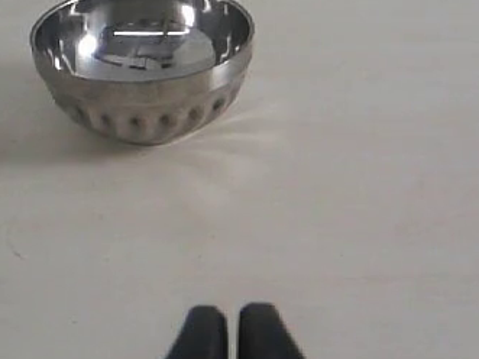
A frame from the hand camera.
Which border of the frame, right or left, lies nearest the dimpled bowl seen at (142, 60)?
left
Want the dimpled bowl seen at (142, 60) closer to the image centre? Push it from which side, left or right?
left
